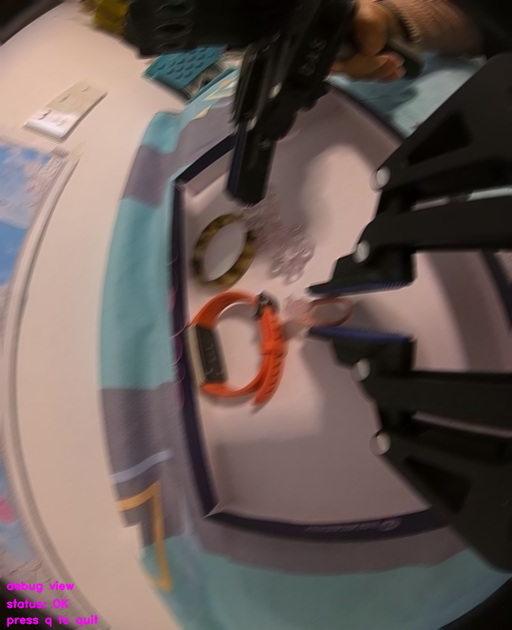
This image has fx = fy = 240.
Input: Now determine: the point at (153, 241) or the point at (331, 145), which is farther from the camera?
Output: the point at (153, 241)
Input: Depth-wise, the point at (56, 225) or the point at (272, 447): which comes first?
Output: the point at (272, 447)
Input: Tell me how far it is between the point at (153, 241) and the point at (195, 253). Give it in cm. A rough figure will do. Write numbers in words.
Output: thirteen centimetres
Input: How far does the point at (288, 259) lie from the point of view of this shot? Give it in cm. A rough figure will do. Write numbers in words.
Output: fifteen centimetres
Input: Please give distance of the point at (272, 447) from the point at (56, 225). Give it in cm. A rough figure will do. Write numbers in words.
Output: thirty-one centimetres
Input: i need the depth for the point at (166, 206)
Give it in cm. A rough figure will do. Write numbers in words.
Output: twenty-six centimetres
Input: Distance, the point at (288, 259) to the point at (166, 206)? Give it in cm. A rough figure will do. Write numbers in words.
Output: twenty centimetres
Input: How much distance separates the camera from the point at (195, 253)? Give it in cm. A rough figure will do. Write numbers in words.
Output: twenty centimetres
